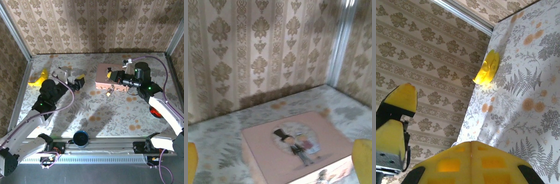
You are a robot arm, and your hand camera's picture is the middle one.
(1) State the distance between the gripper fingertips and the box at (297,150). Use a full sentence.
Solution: From the end effector fingertips to the box at (297,150) it is 34.3 centimetres.
